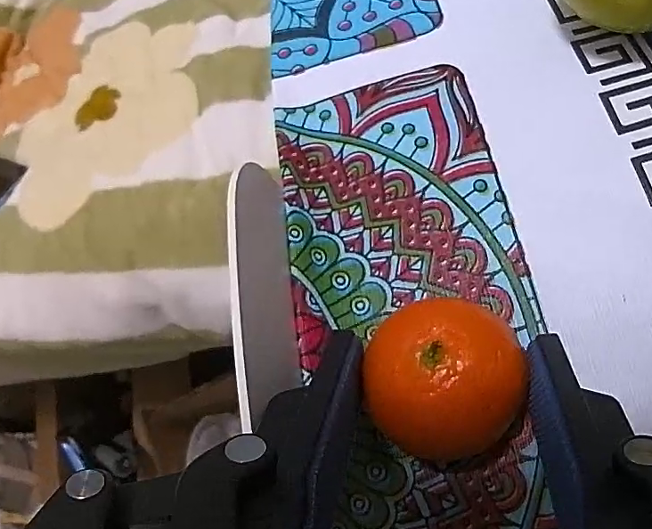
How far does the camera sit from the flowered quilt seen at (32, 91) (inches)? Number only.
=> 24.9
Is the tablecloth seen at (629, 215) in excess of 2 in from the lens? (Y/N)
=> Y
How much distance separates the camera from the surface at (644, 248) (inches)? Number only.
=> 4.9
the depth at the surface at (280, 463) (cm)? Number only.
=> 8.5
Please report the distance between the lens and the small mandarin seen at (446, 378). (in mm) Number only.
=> 104
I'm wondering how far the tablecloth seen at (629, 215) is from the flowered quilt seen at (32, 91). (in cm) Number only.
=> 72.7
